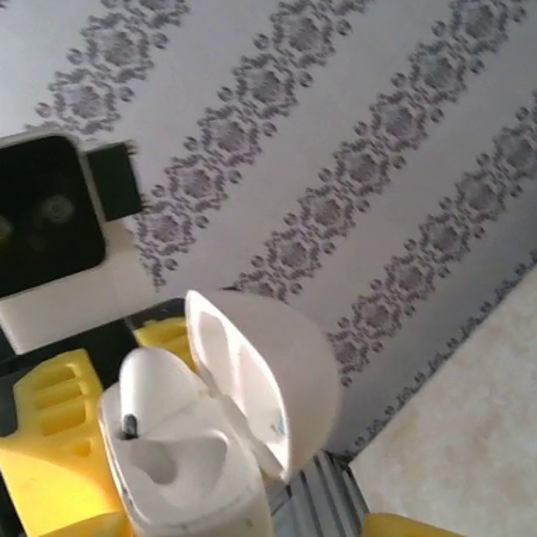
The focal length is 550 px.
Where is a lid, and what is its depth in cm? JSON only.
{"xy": [267, 369], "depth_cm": 7.7}
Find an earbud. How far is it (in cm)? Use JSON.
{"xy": [150, 390], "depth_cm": 9.1}
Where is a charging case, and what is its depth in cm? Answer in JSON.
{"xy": [196, 509], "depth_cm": 7.8}
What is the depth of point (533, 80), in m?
0.580
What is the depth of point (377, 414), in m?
0.728
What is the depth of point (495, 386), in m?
0.547
